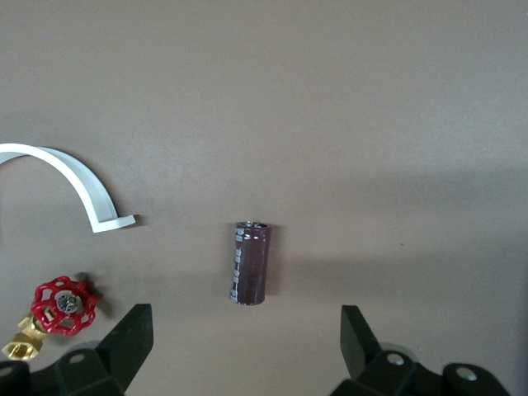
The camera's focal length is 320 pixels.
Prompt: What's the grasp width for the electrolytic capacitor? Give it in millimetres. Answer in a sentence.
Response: In reality, the electrolytic capacitor is 25 millimeters wide.

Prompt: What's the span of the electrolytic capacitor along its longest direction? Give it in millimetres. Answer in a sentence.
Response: The longest side of the electrolytic capacitor is approximately 65 millimeters.

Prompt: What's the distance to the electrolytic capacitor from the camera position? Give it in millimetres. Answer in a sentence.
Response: The depth of the electrolytic capacitor is 246 millimeters.

